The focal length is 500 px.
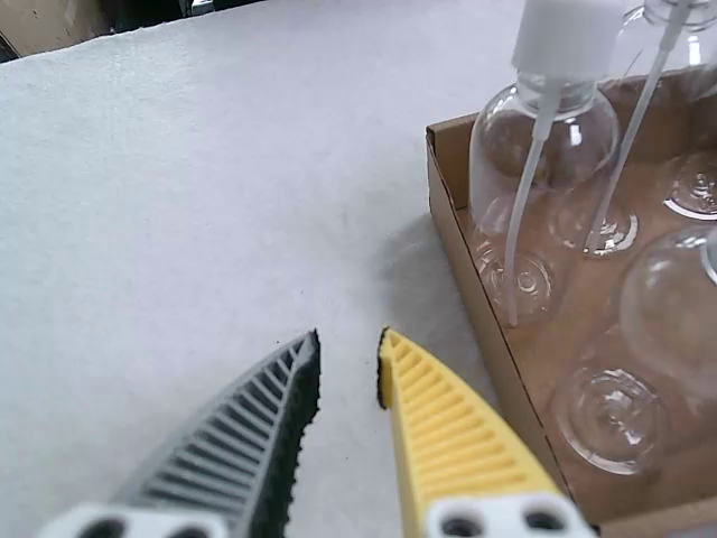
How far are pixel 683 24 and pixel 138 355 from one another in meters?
0.236

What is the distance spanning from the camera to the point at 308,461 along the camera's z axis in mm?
190

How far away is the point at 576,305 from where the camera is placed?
0.210 m

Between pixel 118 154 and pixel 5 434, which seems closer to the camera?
pixel 5 434

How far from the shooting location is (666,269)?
0.105 metres

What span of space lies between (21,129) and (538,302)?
1.133 feet

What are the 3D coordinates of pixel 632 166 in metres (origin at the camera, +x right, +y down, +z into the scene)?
(0.131, -0.050, 0.244)

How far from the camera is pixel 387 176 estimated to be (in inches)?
10.75

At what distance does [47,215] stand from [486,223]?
0.250 m

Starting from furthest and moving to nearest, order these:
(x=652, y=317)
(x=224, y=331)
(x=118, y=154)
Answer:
(x=118, y=154), (x=224, y=331), (x=652, y=317)

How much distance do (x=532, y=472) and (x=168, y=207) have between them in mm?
245

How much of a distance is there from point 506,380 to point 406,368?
6.4cm

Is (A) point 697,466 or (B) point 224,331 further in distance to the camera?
(B) point 224,331

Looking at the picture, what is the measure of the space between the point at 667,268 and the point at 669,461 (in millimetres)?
103

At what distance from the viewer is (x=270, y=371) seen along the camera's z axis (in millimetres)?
115

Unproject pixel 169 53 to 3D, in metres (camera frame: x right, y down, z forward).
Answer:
(-0.139, -0.159, 0.371)

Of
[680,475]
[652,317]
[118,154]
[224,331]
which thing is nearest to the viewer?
[652,317]

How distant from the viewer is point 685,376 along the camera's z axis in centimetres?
10.7

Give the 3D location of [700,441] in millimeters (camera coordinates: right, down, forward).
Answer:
(118, 59, 174)

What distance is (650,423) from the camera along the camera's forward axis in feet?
0.590

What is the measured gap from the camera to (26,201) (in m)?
0.297

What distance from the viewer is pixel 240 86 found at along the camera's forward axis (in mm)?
337
